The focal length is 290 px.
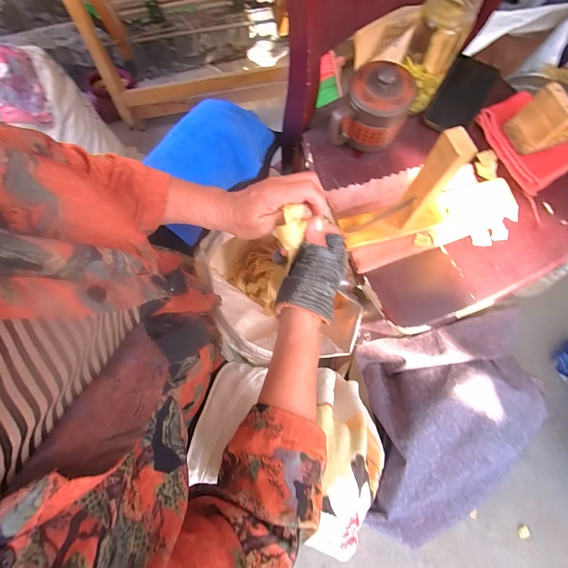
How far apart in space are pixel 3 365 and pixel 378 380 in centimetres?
60.3

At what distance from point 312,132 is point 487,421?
62.6 centimetres

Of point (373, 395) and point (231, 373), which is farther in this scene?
point (373, 395)

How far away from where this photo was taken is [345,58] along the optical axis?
3.076 ft

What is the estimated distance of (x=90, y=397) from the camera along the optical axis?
0.193 metres

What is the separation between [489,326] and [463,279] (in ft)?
0.960

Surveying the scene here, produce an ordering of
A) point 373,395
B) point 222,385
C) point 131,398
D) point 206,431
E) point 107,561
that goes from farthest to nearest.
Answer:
1. point 373,395
2. point 222,385
3. point 206,431
4. point 131,398
5. point 107,561

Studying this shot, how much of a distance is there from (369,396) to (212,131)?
1.859ft

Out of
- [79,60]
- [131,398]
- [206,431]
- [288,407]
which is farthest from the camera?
[79,60]

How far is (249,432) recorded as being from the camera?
0.291 m

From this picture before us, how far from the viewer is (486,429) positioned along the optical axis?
1.815ft

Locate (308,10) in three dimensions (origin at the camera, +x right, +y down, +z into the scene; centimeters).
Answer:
(2.8, -31.0, 32.9)

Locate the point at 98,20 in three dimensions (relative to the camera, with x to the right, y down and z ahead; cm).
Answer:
(-45.6, -64.9, 71.6)

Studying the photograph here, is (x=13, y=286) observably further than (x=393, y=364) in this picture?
No

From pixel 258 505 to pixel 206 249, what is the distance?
40.8cm

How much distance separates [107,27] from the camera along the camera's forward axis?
72.1 cm

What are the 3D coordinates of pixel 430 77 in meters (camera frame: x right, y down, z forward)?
(0.212, -0.299, 0.420)

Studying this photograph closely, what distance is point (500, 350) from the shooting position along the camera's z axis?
0.617 meters

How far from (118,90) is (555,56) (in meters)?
0.996

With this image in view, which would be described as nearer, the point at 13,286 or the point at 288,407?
the point at 13,286

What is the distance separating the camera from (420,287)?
42.9 centimetres

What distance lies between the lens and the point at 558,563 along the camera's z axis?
71.5 centimetres

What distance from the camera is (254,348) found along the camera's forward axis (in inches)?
19.13
